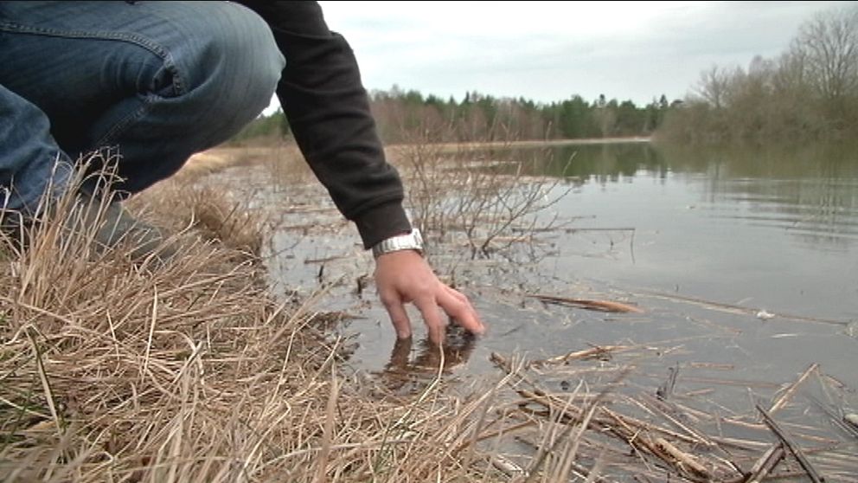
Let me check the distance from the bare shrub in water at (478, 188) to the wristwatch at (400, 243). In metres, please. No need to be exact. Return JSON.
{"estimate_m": 1.5}

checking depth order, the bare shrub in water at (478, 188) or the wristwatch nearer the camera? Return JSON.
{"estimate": "wristwatch"}

